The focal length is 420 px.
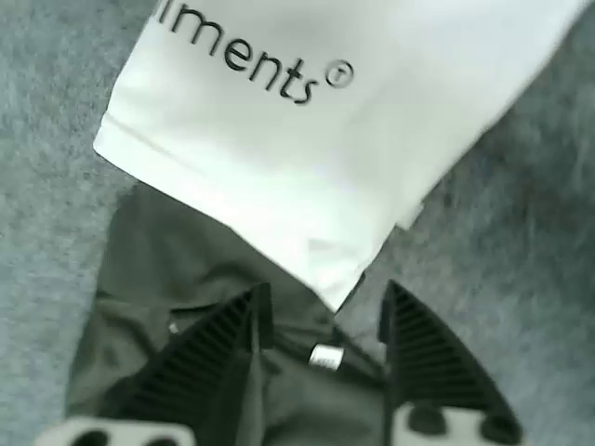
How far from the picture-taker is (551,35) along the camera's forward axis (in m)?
0.167

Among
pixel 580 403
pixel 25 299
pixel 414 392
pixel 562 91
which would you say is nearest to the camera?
pixel 414 392

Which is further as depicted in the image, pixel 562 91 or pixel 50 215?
pixel 50 215

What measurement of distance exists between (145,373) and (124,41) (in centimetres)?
16.2

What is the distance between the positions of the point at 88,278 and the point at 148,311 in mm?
41

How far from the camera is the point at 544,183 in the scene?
0.607 feet

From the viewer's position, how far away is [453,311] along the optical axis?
208 millimetres

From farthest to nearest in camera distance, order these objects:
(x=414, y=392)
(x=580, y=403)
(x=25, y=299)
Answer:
(x=25, y=299) → (x=580, y=403) → (x=414, y=392)

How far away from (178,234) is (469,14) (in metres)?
0.163

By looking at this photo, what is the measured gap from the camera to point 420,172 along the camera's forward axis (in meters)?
0.185

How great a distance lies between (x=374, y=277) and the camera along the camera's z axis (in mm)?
209

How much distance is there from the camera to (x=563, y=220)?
18.8 centimetres

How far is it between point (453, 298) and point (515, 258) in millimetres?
34

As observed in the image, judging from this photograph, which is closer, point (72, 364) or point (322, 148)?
point (322, 148)

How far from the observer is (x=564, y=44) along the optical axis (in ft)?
0.553

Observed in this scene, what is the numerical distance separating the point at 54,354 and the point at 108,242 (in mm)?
87

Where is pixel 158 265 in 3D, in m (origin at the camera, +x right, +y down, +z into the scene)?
(-0.072, 0.022, 0.219)

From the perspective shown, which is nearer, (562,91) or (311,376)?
(562,91)

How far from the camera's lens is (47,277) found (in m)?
0.236

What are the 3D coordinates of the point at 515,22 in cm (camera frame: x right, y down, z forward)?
(8.7, -8.0, 16.7)

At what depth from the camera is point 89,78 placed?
0.659ft

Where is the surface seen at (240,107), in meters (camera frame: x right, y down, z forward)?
(-0.024, -0.049, 0.178)

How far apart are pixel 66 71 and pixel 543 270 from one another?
244mm
